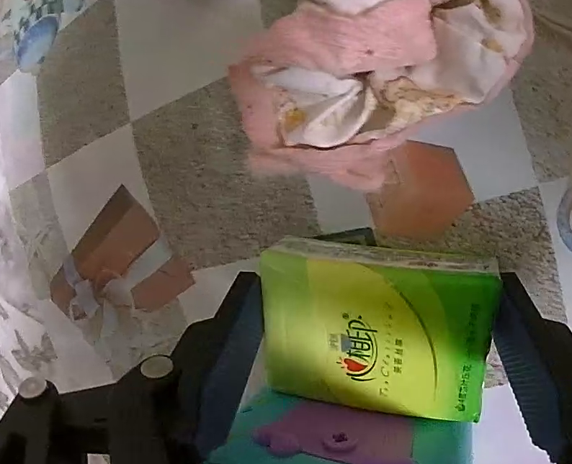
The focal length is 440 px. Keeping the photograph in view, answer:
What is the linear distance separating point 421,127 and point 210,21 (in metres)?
0.083

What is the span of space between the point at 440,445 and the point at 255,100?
10.5 cm

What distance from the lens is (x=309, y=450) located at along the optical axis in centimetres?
10.3

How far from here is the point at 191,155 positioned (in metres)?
0.155

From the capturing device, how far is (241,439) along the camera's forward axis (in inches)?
4.19

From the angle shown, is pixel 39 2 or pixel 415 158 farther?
pixel 39 2

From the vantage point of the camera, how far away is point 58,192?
0.195m

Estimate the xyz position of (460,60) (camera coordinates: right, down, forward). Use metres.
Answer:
(0.041, -0.041, 0.093)

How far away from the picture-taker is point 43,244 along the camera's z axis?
21.0cm

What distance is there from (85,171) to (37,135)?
4.5cm

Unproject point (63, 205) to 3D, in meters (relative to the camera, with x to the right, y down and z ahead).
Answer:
(-0.108, -0.009, 0.195)

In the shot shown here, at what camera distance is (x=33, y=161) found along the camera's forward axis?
7.98 inches

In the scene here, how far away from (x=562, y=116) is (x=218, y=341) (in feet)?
0.346

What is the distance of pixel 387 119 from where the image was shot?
4.15 inches

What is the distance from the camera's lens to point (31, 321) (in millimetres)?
235

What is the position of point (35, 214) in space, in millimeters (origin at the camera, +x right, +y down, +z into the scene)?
(-134, -4, 209)

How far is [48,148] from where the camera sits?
0.194m

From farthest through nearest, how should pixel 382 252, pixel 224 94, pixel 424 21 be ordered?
pixel 224 94 > pixel 382 252 > pixel 424 21

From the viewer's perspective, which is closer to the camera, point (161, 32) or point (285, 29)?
point (285, 29)

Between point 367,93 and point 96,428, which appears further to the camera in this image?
point 367,93

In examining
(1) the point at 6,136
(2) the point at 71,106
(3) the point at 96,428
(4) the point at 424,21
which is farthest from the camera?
(1) the point at 6,136

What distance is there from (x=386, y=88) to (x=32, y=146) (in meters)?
0.188

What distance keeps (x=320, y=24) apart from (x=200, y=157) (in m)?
0.071
